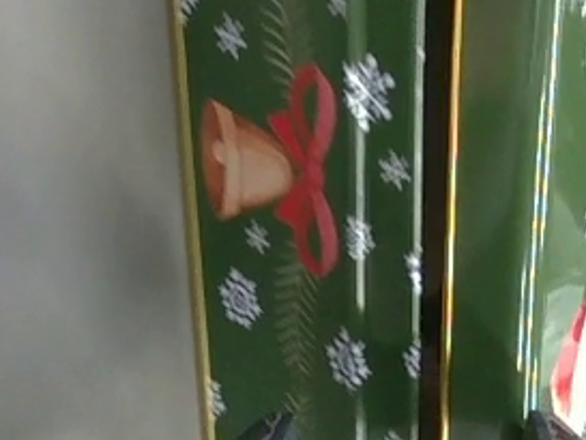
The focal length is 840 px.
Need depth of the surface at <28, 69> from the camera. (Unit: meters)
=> About 0.145 meters.
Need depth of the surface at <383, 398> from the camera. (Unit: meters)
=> About 0.149 meters.
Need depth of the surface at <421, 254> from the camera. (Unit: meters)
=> About 0.142 meters.
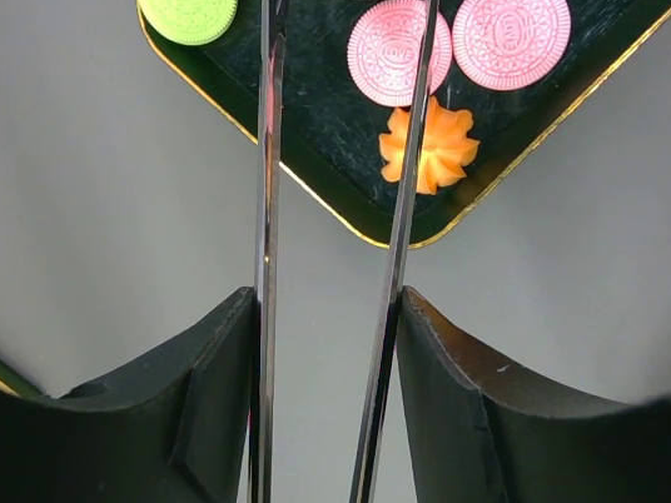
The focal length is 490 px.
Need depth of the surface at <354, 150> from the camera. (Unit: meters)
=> About 0.232 meters.
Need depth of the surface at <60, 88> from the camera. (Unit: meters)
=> About 0.271 meters.
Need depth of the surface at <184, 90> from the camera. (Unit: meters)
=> About 0.250 meters.
